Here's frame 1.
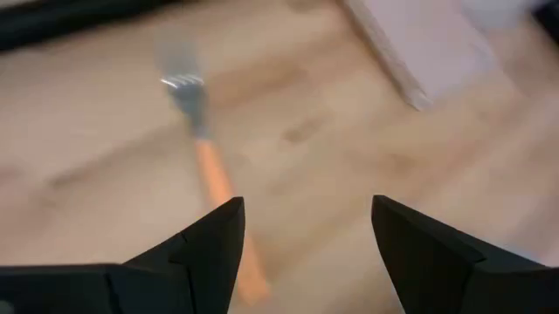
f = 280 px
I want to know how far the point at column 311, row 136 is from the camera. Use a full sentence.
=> The z-distance from the camera to the point at column 311, row 136 is 22.2 cm.
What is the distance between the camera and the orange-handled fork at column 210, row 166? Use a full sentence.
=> The orange-handled fork at column 210, row 166 lies at roughly 19.4 cm from the camera.
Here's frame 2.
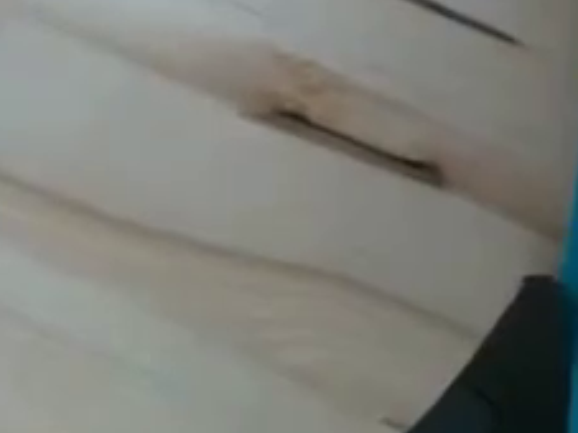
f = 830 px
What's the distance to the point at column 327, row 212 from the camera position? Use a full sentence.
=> The depth of the point at column 327, row 212 is 11.3 cm.
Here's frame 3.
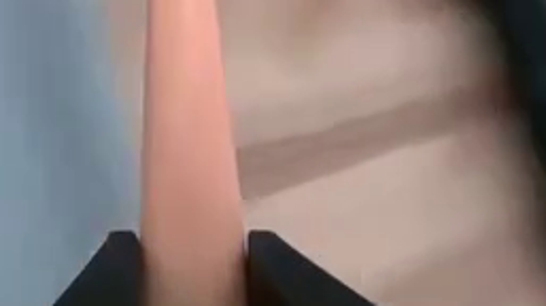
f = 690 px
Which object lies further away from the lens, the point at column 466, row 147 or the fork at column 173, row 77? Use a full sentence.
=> Ranking the point at column 466, row 147 and the fork at column 173, row 77 by depth, the farther comes out as the point at column 466, row 147.
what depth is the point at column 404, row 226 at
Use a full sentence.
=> The z-distance from the camera to the point at column 404, row 226 is 34.0 cm.
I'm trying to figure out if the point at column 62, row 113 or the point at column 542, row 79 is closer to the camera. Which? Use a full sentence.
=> Between the point at column 62, row 113 and the point at column 542, row 79, the lens is nearest to the point at column 62, row 113.
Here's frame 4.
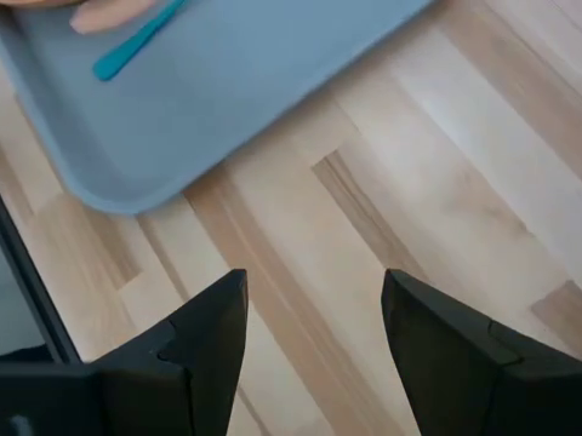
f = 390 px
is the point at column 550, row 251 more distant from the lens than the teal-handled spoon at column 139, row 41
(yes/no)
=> no
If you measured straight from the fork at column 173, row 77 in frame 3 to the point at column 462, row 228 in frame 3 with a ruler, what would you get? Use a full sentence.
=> The segment joining the fork at column 173, row 77 in frame 3 and the point at column 462, row 228 in frame 3 has a length of 30.5 cm.
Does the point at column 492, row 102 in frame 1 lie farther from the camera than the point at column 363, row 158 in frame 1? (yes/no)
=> yes
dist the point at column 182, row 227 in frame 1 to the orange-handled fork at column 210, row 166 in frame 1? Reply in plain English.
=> Straight-line distance, the point at column 182, row 227 in frame 1 to the orange-handled fork at column 210, row 166 in frame 1: 4.4 cm.
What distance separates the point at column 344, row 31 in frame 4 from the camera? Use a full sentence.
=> The point at column 344, row 31 in frame 4 lies at roughly 29.6 cm from the camera.
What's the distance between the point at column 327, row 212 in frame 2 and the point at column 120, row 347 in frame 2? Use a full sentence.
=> The distance separating the point at column 327, row 212 in frame 2 and the point at column 120, row 347 in frame 2 is roughly 4.0 cm.
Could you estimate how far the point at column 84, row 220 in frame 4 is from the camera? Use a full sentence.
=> The distance from the camera to the point at column 84, row 220 in frame 4 is 33.2 cm.
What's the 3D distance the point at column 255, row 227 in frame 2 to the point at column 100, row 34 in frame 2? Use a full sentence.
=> As the crow flies, the point at column 255, row 227 in frame 2 to the point at column 100, row 34 in frame 2 is 3.3 cm.
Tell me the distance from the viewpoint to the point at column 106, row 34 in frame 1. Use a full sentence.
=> The distance between the lens and the point at column 106, row 34 in frame 1 is 20.1 cm.
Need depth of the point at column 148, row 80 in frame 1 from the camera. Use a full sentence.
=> The depth at the point at column 148, row 80 in frame 1 is 19.9 cm.
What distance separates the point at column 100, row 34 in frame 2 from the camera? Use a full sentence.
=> The z-distance from the camera to the point at column 100, row 34 in frame 2 is 11.8 cm.
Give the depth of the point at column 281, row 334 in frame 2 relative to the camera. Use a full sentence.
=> Seen from the camera, the point at column 281, row 334 in frame 2 lies at a depth of 12.1 cm.
